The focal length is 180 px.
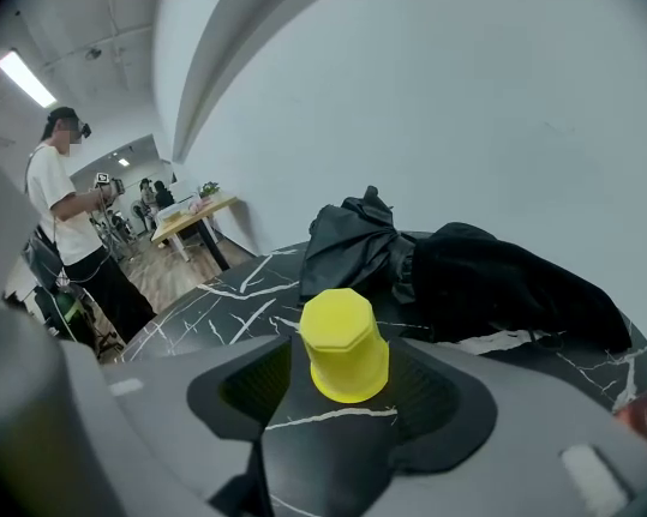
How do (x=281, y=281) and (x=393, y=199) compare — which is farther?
(x=393, y=199)

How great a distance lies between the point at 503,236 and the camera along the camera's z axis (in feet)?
0.924

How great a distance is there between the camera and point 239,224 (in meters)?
1.601

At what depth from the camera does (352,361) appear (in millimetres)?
106

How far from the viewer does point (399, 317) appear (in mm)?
177

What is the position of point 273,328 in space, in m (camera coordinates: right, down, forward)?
(-0.062, 0.085, 0.213)

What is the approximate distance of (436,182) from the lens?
33.6 centimetres

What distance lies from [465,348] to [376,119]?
0.463 meters

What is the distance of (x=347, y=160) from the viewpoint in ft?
1.529

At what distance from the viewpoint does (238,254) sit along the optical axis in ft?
6.418

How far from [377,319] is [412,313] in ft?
0.123

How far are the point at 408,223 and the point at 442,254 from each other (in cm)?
32.6

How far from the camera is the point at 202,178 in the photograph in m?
1.827

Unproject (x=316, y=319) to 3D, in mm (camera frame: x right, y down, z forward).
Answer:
(-5, 38, 111)

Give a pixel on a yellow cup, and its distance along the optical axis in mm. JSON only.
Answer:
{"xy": [343, 347], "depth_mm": 111}

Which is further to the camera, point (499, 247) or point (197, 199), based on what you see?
point (197, 199)

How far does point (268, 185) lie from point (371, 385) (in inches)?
36.19

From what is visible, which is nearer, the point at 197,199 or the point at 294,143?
the point at 294,143
